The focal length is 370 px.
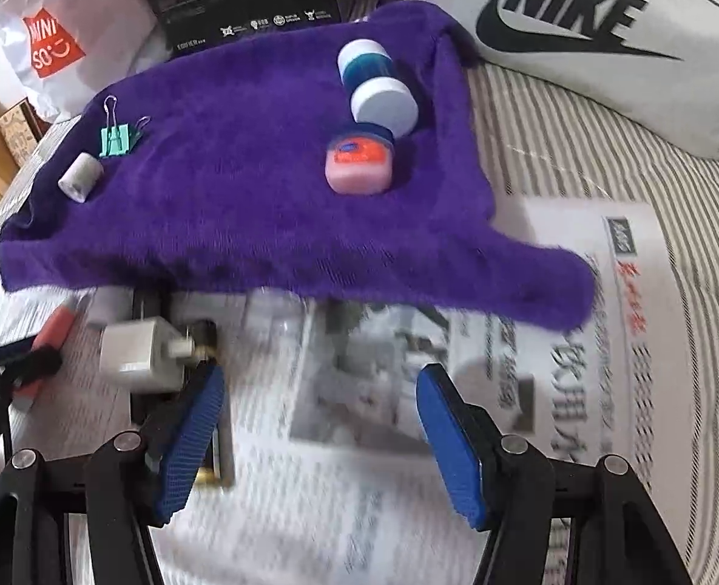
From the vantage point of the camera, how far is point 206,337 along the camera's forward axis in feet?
0.519

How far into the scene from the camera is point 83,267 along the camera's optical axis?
0.176m

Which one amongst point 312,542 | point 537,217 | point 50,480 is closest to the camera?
point 50,480

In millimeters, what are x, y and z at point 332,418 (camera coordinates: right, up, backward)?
(-10, -50, -142)

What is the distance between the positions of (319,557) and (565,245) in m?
0.167

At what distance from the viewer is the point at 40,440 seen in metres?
0.146

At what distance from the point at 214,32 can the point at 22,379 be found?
15.23 inches

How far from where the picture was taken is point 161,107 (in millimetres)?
275

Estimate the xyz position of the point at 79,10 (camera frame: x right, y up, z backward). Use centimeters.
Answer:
(-27.7, 28.7, -21.4)

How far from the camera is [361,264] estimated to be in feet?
0.452

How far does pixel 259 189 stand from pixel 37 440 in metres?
0.207

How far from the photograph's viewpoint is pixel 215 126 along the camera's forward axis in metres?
0.241

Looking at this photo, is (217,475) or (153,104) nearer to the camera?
(217,475)

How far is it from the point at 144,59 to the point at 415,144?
367mm

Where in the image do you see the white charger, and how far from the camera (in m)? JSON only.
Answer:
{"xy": [139, 355], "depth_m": 0.125}

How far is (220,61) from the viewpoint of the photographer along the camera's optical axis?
0.833 ft

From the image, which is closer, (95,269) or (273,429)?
(273,429)

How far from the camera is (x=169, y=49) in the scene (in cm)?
33.9
